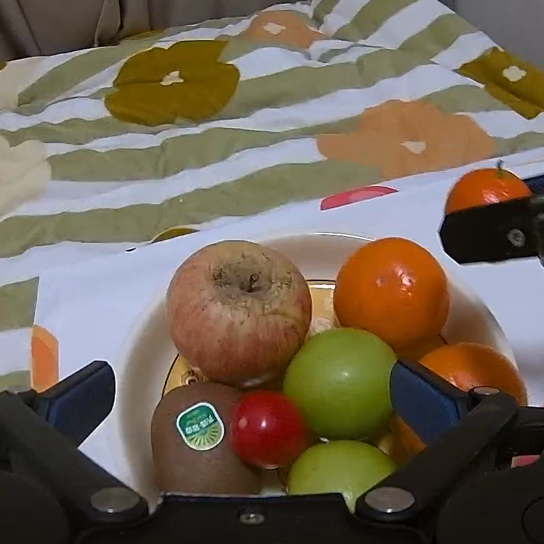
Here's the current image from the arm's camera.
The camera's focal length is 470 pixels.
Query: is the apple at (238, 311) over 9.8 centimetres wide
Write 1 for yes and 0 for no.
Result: 0
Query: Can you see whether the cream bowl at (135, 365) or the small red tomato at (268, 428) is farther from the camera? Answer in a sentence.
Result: For the cream bowl at (135, 365) versus the small red tomato at (268, 428), the deeper object is the cream bowl.
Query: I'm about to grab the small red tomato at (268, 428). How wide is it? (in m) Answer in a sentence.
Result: For the small red tomato at (268, 428), the width is 0.030 metres.
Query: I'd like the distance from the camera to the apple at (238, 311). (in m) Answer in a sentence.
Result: In this image, the depth of the apple at (238, 311) is roughly 0.198 metres.
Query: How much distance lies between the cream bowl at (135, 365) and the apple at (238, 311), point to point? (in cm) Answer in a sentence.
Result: The actual distance between the cream bowl at (135, 365) and the apple at (238, 311) is close to 6.7 centimetres.
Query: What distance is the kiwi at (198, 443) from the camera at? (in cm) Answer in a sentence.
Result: Measured from the camera, the kiwi at (198, 443) is 18.1 centimetres away.
